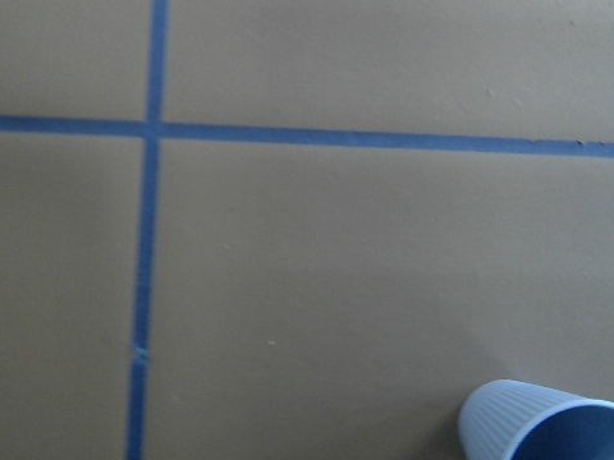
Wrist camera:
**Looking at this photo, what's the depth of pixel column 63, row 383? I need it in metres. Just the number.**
0.355

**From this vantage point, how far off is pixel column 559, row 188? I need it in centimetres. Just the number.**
36.8

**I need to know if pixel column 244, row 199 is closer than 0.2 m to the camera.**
nope

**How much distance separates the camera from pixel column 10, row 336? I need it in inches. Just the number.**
14.0

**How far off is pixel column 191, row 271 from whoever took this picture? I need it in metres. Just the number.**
0.360

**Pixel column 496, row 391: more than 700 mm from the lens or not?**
nope

